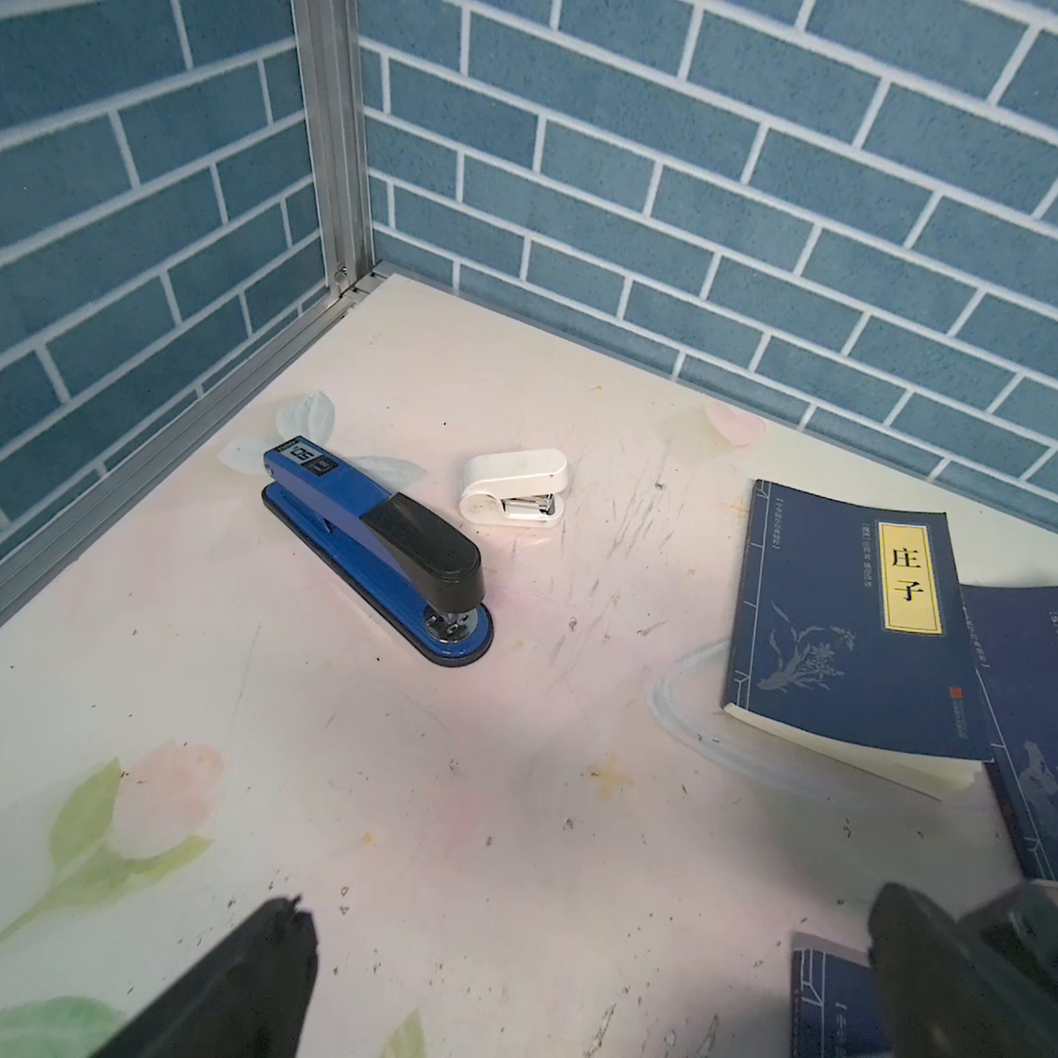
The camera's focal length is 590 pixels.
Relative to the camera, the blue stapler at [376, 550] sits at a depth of 11.6 inches.
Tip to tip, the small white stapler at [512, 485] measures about 2.4 inches.
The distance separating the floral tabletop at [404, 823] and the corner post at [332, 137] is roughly 18.7 inches.
